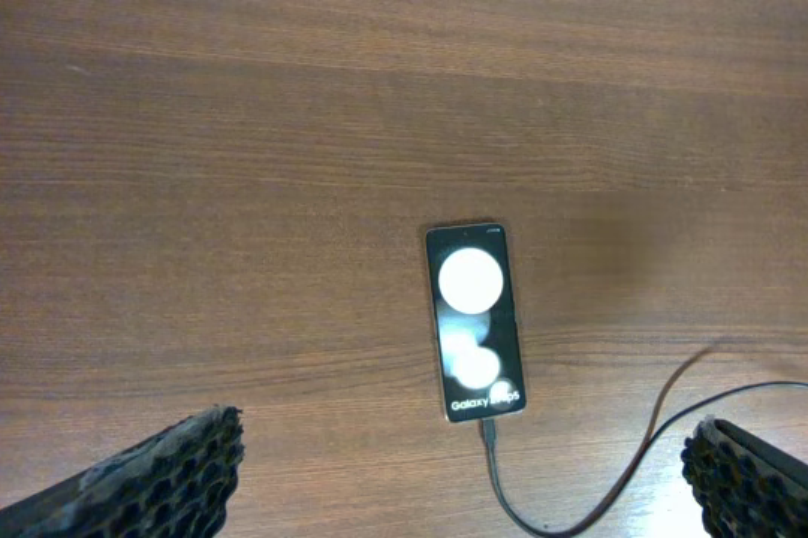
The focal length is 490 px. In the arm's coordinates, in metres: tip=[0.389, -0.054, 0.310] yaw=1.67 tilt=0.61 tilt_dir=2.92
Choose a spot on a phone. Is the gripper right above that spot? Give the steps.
Phone: pixel (472, 290)
Going straight down, the gripper lands at: (391, 353)
Gap right in the picture ≈ 0.067 m
Gap up in the picture ≈ 0.054 m
Picture right, in the arm's axes = (cos(yaw), sin(yaw)) = (cos(1.67), sin(1.67)) = (-0.099, 0.995)
Picture up, in the arm's axes = (-sin(yaw), cos(yaw)) = (-0.995, -0.099)
Move = gap right × picture right + gap up × picture up = 0.067 × (-0.099, 0.995) + 0.054 × (-0.995, -0.099) = (-0.060, 0.061) m
Goal = tip + move = (0.389, -0.054) + (-0.060, 0.061) = (0.329, 0.007) m
Length of the move = √((-0.060)² + 0.061²) = 0.086 m
Lined up (within 0.02 m)? 0.086 ≥ 0.02, so no
